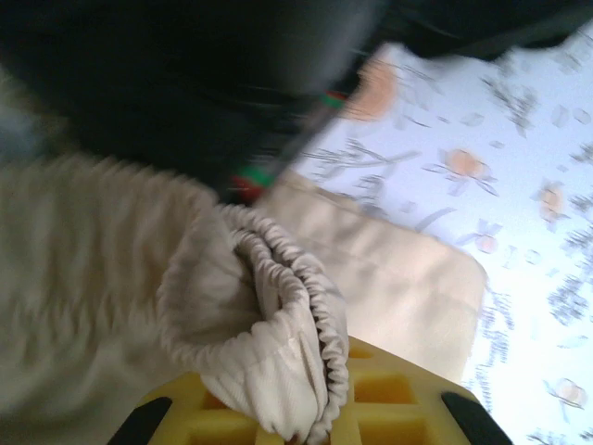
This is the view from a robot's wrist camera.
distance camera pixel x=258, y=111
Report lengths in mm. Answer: 84 millimetres.
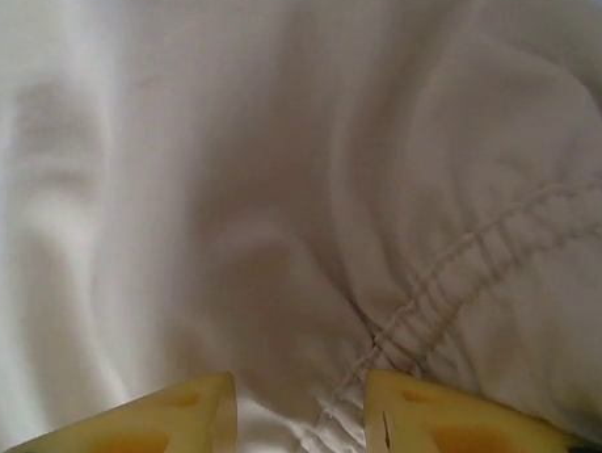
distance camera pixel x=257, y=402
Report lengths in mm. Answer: 111 millimetres.
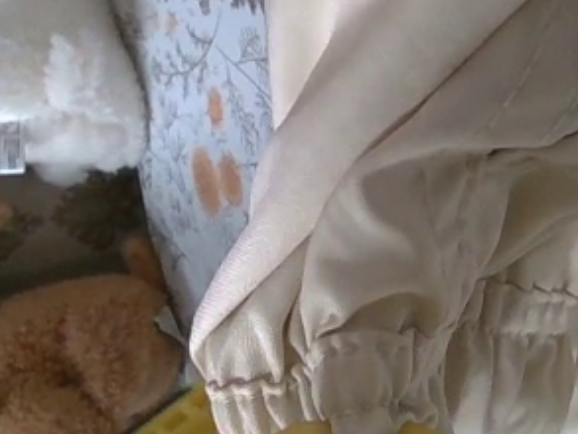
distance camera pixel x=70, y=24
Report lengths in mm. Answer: 478 millimetres.
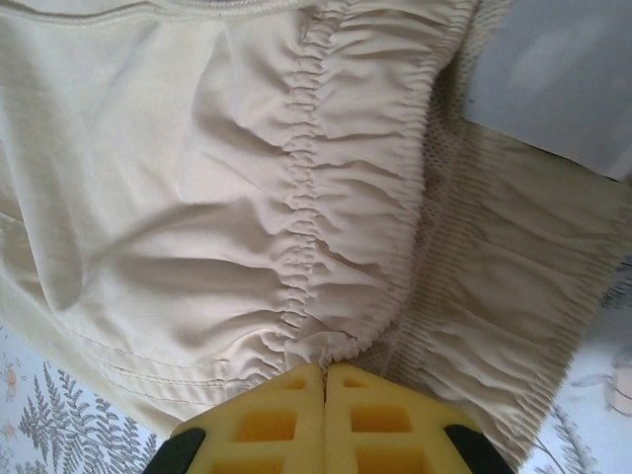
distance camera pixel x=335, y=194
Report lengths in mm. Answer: 121 millimetres.
